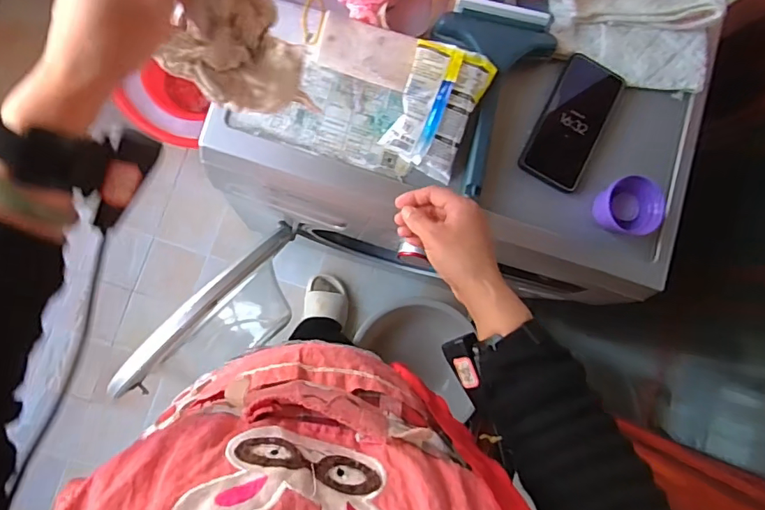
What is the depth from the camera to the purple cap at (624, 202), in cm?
59.7
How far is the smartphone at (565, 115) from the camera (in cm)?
61.6
